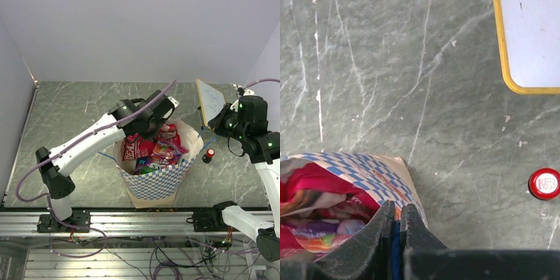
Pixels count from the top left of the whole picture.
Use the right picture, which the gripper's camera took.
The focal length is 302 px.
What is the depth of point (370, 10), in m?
0.527
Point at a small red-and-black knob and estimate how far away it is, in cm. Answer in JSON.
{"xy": [545, 183], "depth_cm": 33.5}
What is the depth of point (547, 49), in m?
0.308
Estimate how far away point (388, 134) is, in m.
0.497
